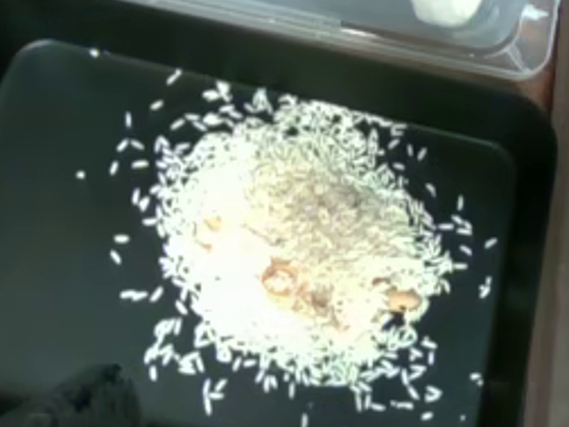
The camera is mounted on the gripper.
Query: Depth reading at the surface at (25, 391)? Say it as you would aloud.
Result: thirteen inches
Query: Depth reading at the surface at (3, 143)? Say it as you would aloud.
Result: fifteen inches
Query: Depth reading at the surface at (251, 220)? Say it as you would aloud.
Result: fourteen inches
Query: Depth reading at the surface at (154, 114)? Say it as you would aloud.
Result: fifteen inches
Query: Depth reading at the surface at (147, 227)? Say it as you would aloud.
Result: fourteen inches
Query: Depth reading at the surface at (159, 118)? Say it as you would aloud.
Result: fourteen inches
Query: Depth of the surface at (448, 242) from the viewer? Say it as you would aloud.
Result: thirteen inches
